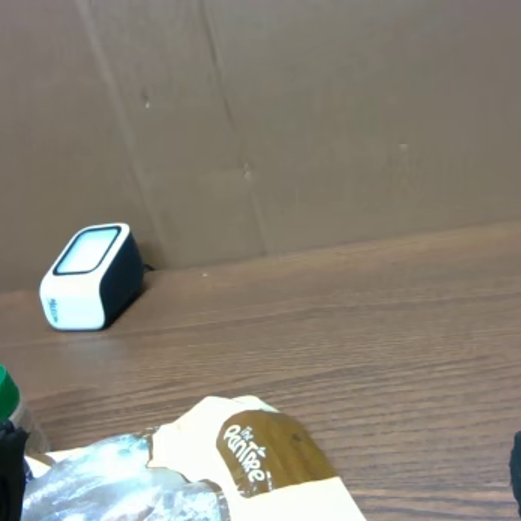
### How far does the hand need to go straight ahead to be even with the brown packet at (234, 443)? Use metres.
0.163

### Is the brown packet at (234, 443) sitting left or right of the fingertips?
left

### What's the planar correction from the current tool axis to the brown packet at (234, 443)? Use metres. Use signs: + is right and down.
(-0.029, 0.158)

